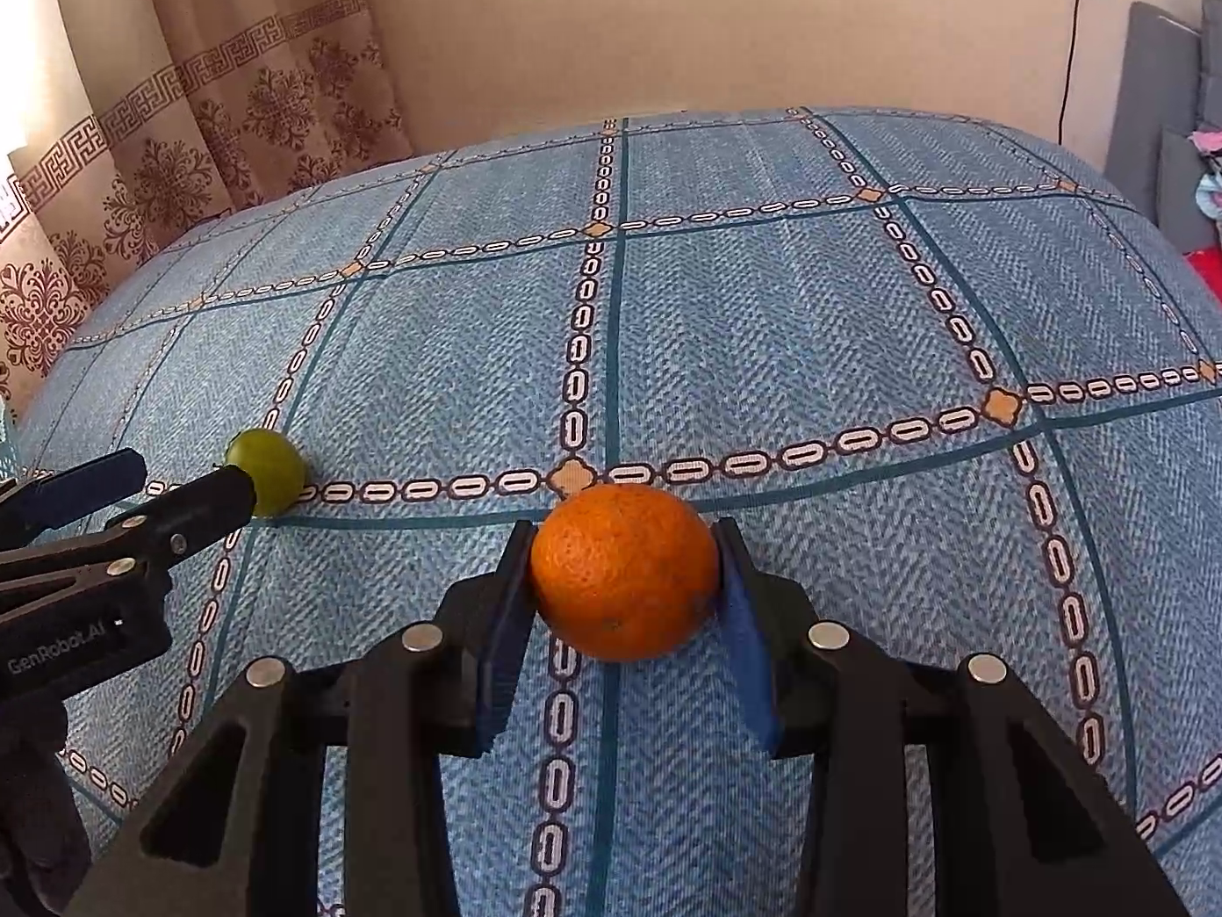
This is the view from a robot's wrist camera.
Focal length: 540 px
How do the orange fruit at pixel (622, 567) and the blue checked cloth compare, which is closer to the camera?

The orange fruit

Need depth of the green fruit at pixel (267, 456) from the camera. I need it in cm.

14.5 cm

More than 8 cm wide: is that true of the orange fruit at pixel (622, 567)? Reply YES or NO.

NO

